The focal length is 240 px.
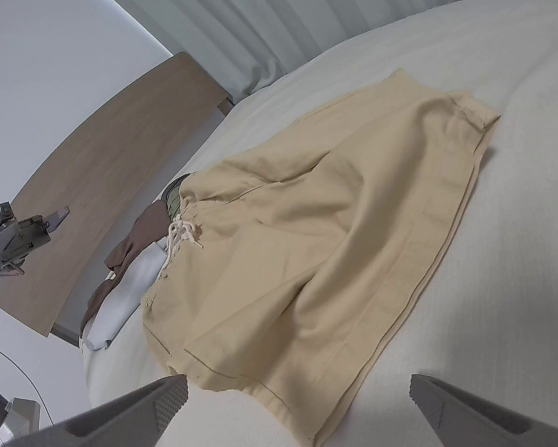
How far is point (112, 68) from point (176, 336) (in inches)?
56.83

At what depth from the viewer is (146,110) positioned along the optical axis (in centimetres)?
106.5

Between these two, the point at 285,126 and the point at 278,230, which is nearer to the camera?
the point at 278,230

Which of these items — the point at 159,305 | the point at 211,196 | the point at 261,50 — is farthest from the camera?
the point at 261,50

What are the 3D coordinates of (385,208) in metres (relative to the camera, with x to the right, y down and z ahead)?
(0.067, -0.011, 0.144)

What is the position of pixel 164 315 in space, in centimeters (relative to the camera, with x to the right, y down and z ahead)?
(-15.1, 11.4, 28.3)

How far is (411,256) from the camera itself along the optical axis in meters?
0.132

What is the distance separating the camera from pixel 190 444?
14.0 centimetres

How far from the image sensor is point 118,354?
1.094 ft

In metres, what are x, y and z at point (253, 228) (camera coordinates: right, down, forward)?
(-0.025, 0.005, 0.239)

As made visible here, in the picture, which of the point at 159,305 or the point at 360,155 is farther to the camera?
the point at 159,305

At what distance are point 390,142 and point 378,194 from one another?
0.045 metres

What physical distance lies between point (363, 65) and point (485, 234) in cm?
52.6

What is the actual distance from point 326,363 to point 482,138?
0.652 ft

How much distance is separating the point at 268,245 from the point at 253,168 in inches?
4.60

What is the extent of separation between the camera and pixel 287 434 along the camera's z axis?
0.108 metres

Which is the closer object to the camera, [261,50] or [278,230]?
[278,230]

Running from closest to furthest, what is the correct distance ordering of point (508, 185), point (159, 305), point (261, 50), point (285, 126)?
point (508, 185) → point (159, 305) → point (285, 126) → point (261, 50)

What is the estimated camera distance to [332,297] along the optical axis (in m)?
0.139

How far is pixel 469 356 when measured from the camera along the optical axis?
79mm

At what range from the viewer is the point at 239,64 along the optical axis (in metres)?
1.194

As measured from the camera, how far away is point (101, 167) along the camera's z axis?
0.901m

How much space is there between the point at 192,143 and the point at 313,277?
1.247 m
